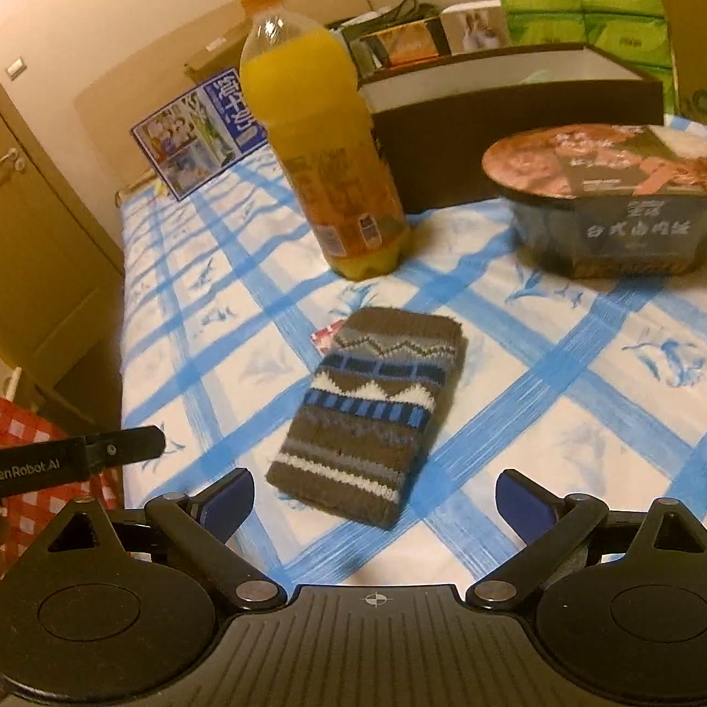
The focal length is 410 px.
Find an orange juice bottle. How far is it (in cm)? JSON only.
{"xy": [333, 163], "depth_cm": 28.2}
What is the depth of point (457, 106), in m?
0.301
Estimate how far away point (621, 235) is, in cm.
22.7
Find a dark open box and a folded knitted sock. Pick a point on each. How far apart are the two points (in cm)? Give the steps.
Dark open box: at (449, 145), depth: about 33.6 cm
Folded knitted sock: at (377, 402), depth: about 24.9 cm
Difference across the image: about 24.4 cm
Depth difference = 33.6 - 24.9 = 8.7 cm
Distance = sqrt(difference across the image^2 + depth difference^2) = sqrt(24.4^2 + 8.7^2) = 25.9 cm
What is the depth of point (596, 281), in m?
0.269
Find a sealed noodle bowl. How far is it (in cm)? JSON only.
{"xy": [615, 201], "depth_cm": 20.2}
